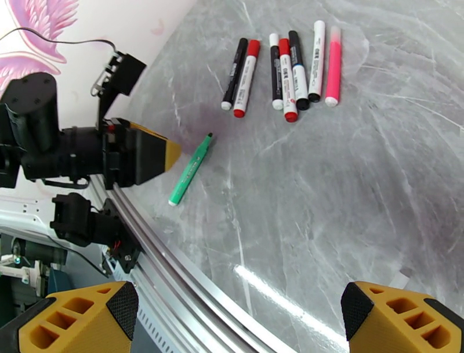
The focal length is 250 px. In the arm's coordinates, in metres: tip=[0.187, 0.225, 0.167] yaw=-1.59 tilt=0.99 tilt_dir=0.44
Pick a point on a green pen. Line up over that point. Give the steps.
Green pen: at (191, 169)
Spot straight below the gripper: (333, 275)
Gap right in the picture: about -0.188 m
Gap up in the picture: about 0.154 m
Picture right, in the arm's axes = (cos(yaw), sin(yaw)) = (cos(-1.59), sin(-1.59)) = (-0.019, -1.000)
Picture up, in the arm's axes = (-sin(yaw), cos(yaw)) = (1.000, -0.019)
Move = gap right * picture right + gap up * picture up = -0.188 * (-0.019, -1.000) + 0.154 * (1.000, -0.019) = (0.158, 0.185) m
New position = tip + move = (0.187, 0.225) + (0.158, 0.185) = (0.345, 0.410) m
Length of the move = sqrt(0.158^2 + 0.185^2) = 0.243 m
Already lined up (within 0.02 m)? 0.243 >= 0.02, so no
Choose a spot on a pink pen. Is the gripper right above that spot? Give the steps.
Pink pen: at (332, 92)
Spot straight below the gripper: (333, 275)
Gap right in the picture: about 0.031 m
Gap up in the picture: about 0.196 m
Picture right, in the arm's axes = (cos(yaw), sin(yaw)) = (cos(-1.59), sin(-1.59)) = (-0.019, -1.000)
Picture up, in the arm's axes = (-sin(yaw), cos(yaw)) = (1.000, -0.019)
Move = gap right * picture right + gap up * picture up = 0.031 * (-0.019, -1.000) + 0.196 * (1.000, -0.019) = (0.195, -0.035) m
New position = tip + move = (0.187, 0.225) + (0.195, -0.035) = (0.382, 0.190) m
Length of the move = sqrt(0.195^2 + (-0.035)^2) = 0.198 m
Lined up (within 0.02 m)? 0.198 >= 0.02, so no
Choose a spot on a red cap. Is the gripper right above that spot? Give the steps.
Red cap: at (253, 47)
Spot straight below the gripper: (333, 275)
Gap right in the picture: about -0.066 m
Gap up in the picture: about 0.335 m
Picture right, in the arm's axes = (cos(yaw), sin(yaw)) = (cos(-1.59), sin(-1.59)) = (-0.019, -1.000)
Picture up, in the arm's axes = (-sin(yaw), cos(yaw)) = (1.000, -0.019)
Move = gap right * picture right + gap up * picture up = -0.066 * (-0.019, -1.000) + 0.335 * (1.000, -0.019) = (0.336, 0.060) m
New position = tip + move = (0.187, 0.225) + (0.336, 0.060) = (0.523, 0.285) m
Length of the move = sqrt(0.336^2 + 0.060^2) = 0.341 m
Lined up (within 0.02 m)? 0.341 >= 0.02, so no
